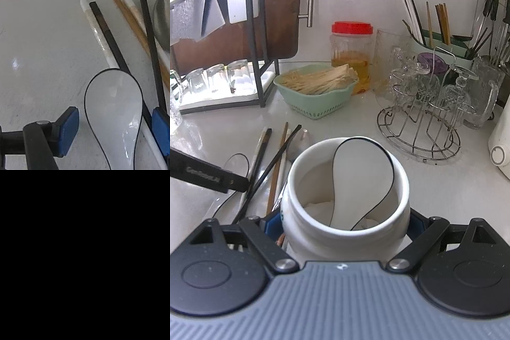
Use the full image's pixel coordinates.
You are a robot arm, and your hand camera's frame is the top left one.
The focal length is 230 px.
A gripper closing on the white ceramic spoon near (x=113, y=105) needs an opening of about 3.9 centimetres.
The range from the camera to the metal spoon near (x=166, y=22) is 21.2 centimetres.
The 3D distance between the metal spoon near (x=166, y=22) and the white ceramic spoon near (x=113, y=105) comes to 9.6 centimetres.
